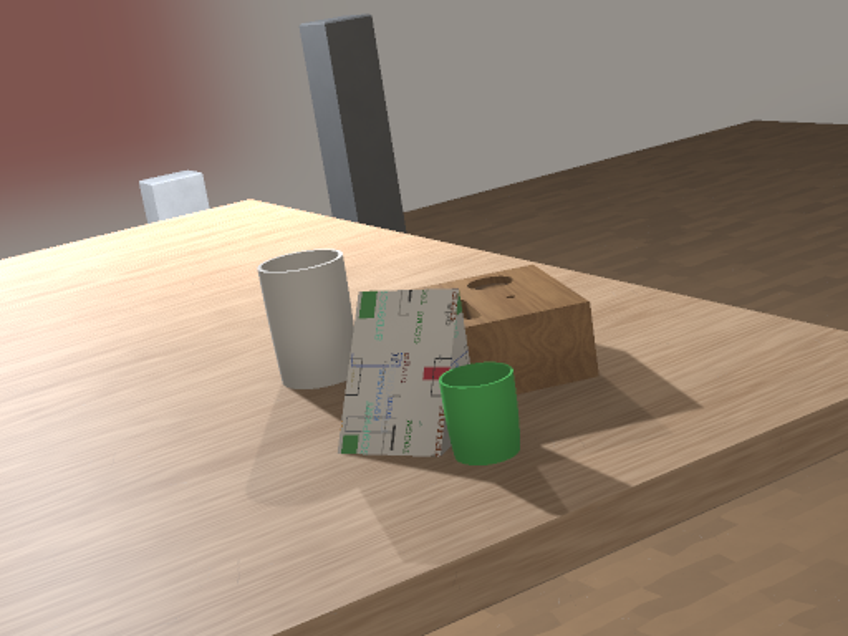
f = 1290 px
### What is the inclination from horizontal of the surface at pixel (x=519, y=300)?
Approx. 0 deg

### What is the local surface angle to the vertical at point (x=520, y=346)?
Approx. 0 deg

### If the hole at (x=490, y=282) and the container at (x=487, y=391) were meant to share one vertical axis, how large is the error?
Approx. 17.8cm

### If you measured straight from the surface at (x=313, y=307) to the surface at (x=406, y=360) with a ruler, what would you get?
Approx. 12.7cm

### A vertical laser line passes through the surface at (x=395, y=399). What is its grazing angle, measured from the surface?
Approx. 35 deg

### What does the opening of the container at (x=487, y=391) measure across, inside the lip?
Approx. 3.8cm

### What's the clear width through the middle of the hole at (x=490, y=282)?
Approx. 3.2cm

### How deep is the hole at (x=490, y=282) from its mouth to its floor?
Approx. 0.5cm

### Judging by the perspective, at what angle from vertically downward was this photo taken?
Approx. 74 deg

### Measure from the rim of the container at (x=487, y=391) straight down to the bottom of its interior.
Approx. 4.3cm

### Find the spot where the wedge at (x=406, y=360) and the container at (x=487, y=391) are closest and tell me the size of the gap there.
Approx. 0.6cm

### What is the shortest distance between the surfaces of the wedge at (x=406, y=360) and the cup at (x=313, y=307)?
Approx. 8.1cm

